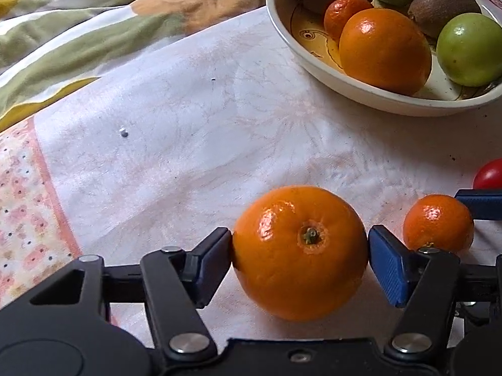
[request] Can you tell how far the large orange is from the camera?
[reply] 13.6cm
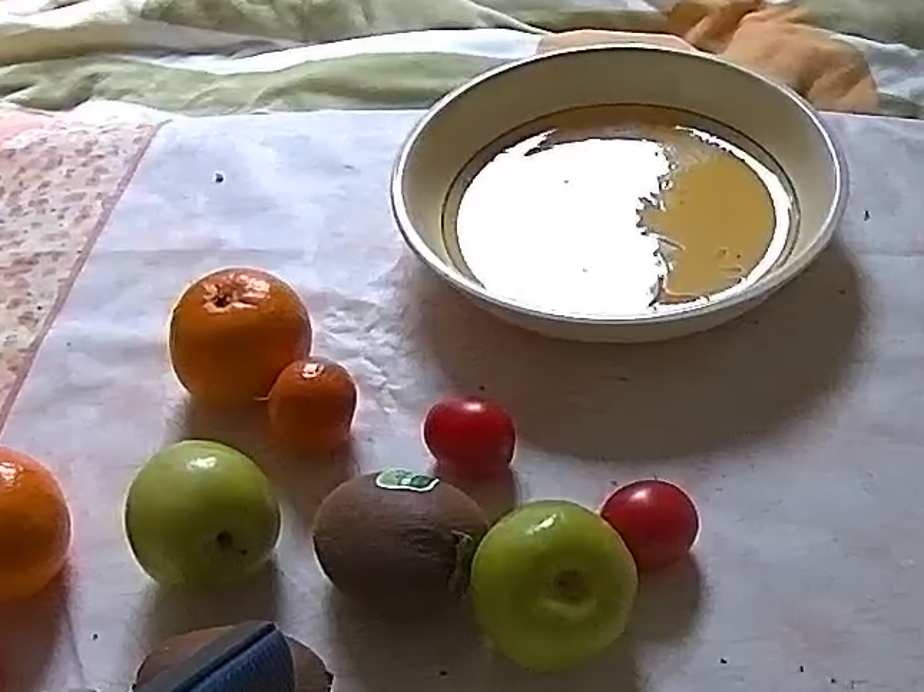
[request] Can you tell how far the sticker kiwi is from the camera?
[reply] 33.4cm
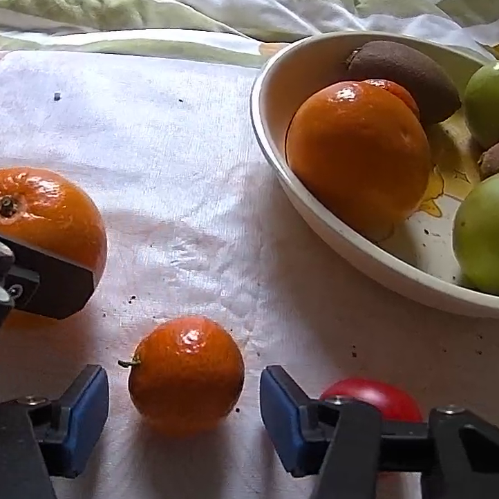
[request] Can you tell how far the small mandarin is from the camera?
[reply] 13.1cm
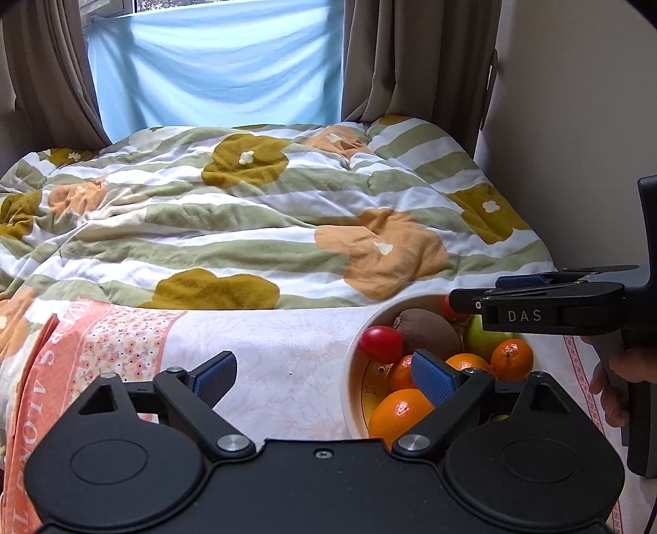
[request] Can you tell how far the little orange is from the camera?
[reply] 20.2cm
